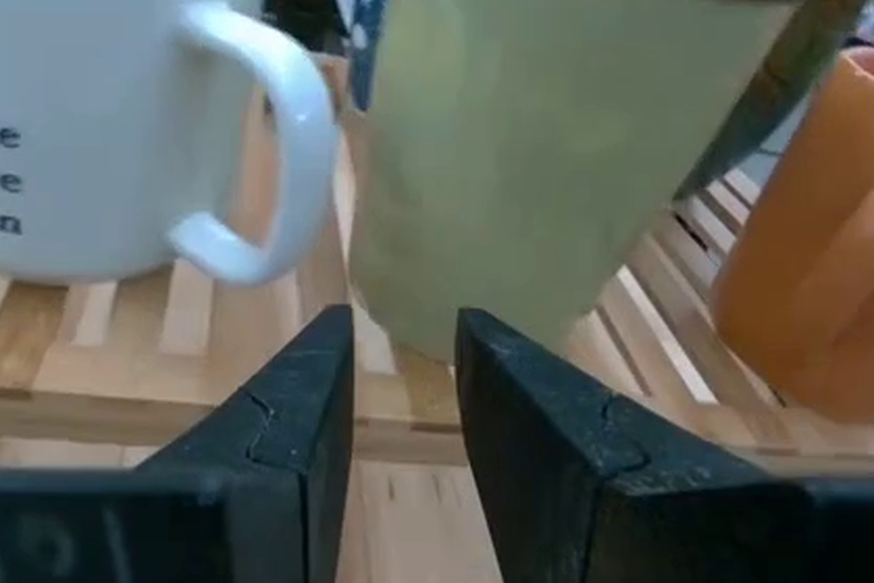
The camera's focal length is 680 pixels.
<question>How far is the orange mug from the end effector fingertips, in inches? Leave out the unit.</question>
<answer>5.7</answer>
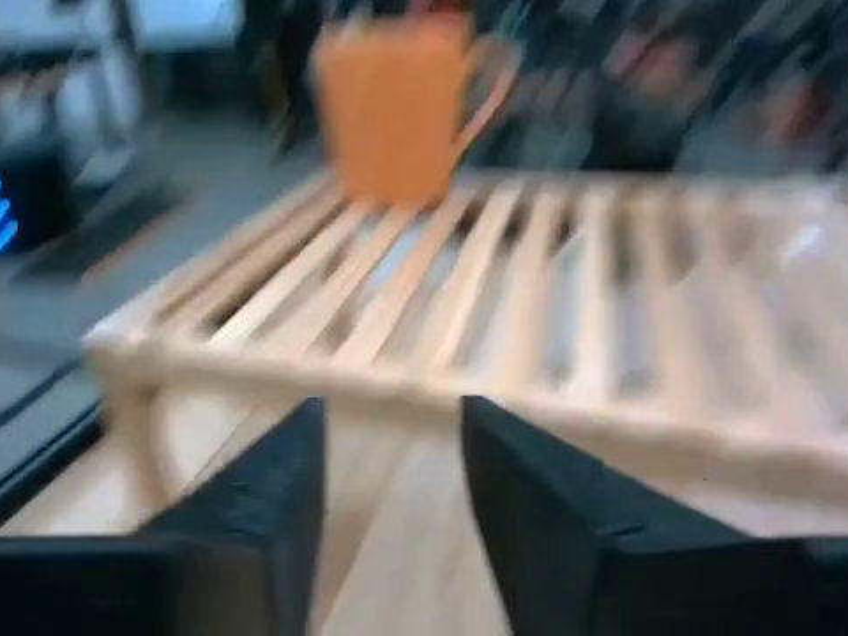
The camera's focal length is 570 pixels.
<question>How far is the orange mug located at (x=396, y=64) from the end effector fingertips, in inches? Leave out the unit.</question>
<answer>10.8</answer>
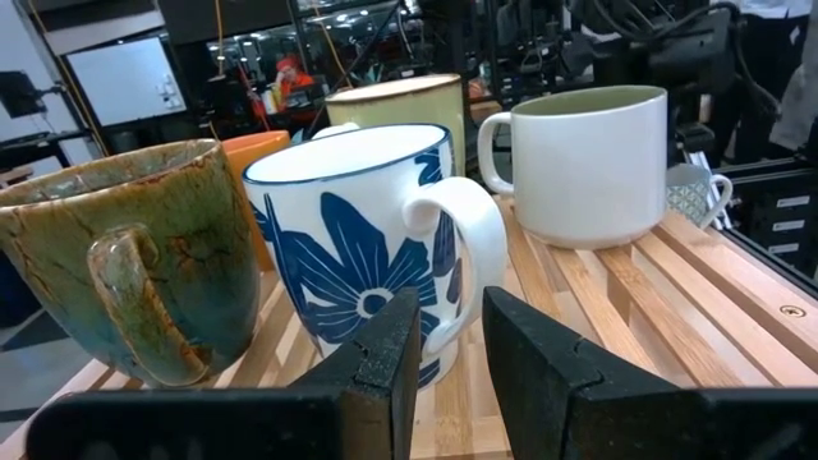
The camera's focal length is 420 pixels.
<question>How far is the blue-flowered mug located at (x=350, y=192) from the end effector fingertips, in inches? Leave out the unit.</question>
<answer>2.0</answer>
